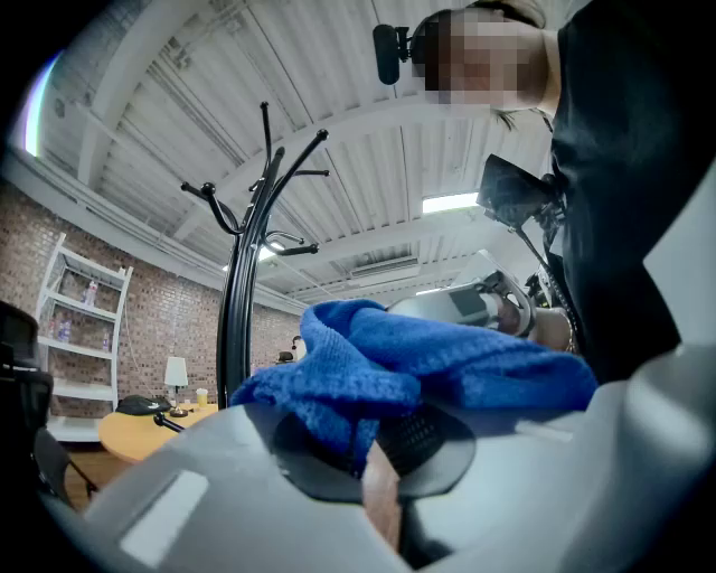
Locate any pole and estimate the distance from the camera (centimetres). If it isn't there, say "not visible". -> 237,309, 21 cm
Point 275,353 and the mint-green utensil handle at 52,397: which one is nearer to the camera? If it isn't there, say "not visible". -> not visible
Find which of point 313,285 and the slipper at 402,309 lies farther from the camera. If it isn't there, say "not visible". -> not visible
